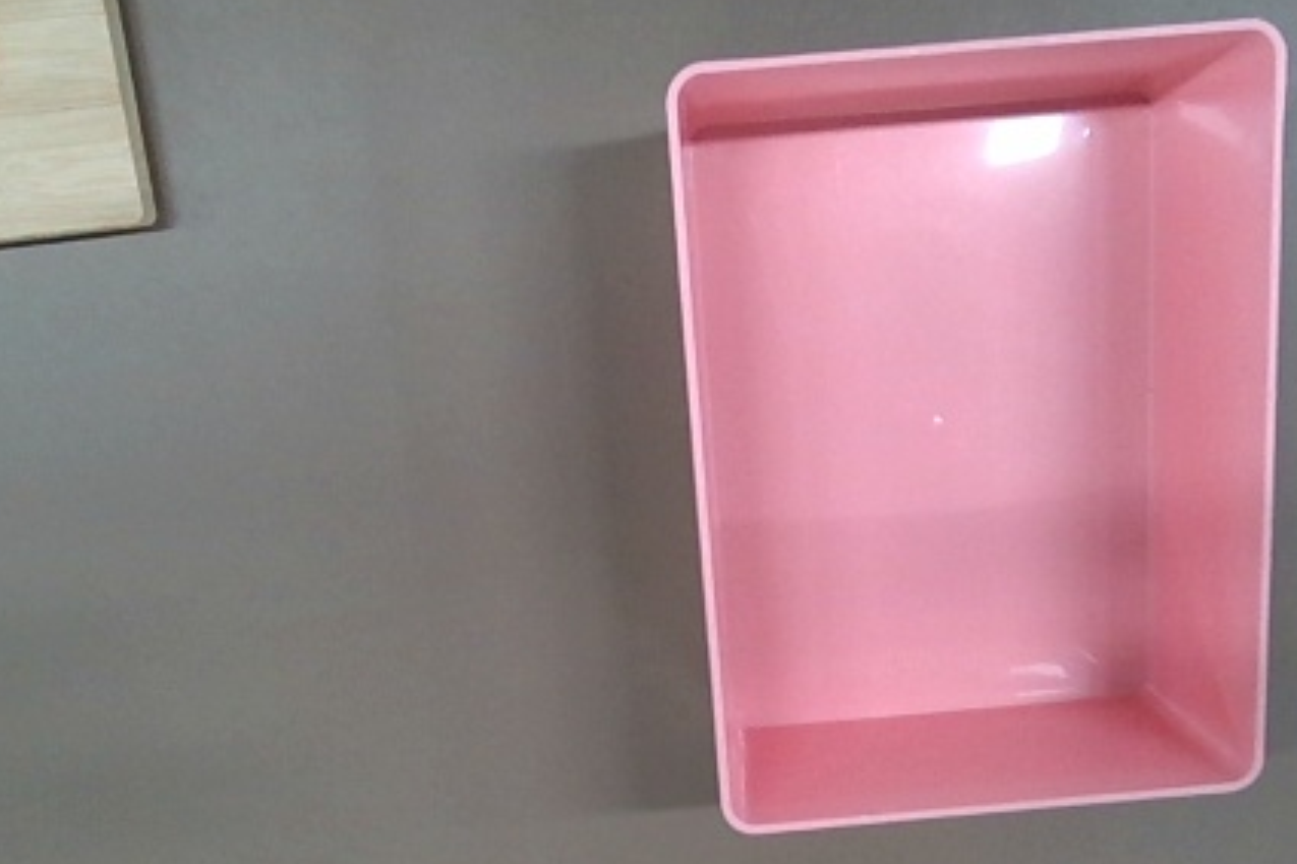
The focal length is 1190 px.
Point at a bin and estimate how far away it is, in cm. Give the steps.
Pixel: (1216, 401)
Opposite edges: (695, 451), (1273, 406)
Apparent span = √((1273 - 695)² + (451 - 406)²) = 580 px
Real span ≈ 25.7 cm
Depth = focal length · real span / apparent span = 1190 · 25.7 / 580 = 52.7 cm
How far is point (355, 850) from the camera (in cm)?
62.8
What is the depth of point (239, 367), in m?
0.570
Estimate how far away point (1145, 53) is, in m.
0.477
